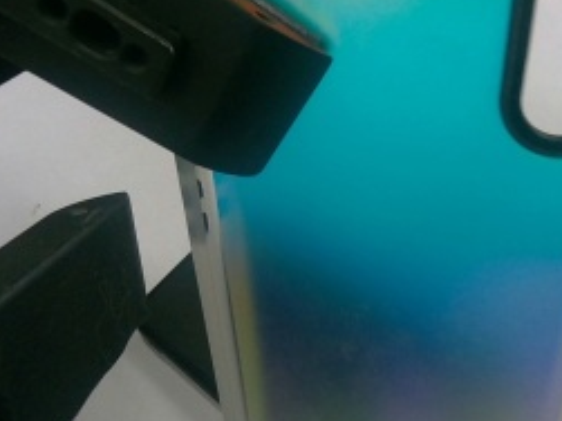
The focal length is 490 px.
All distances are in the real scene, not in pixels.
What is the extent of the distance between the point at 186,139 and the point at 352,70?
0.086ft

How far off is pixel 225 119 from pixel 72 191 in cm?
27.0

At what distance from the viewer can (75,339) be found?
2.81 inches

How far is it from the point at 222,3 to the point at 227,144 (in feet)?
0.062

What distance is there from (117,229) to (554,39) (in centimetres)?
31.5

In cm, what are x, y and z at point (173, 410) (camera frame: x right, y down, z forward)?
(-4.4, 8.4, 21.0)

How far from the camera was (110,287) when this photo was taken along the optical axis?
80 mm

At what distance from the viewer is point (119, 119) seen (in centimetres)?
7.1

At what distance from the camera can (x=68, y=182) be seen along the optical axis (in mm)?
320

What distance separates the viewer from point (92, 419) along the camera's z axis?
0.712ft

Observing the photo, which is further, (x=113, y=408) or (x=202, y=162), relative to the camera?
(x=113, y=408)

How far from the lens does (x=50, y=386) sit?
6.7 centimetres

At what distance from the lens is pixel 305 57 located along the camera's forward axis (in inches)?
2.69

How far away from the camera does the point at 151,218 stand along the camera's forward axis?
0.283 meters

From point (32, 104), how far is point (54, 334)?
0.368 metres

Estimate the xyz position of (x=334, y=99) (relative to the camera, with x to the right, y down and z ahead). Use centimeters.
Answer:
(0.8, -1.7, 7.5)

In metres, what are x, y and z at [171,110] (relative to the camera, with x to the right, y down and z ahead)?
(-0.015, -0.014, 0.069)

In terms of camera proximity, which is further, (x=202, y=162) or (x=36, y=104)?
(x=36, y=104)

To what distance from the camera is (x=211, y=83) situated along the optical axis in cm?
6.7

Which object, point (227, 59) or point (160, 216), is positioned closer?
point (227, 59)

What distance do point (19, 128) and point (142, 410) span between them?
0.247m

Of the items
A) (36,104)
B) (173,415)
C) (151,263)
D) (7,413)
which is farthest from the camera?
(36,104)

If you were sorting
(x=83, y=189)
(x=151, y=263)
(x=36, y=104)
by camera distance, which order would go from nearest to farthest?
1. (x=151, y=263)
2. (x=83, y=189)
3. (x=36, y=104)
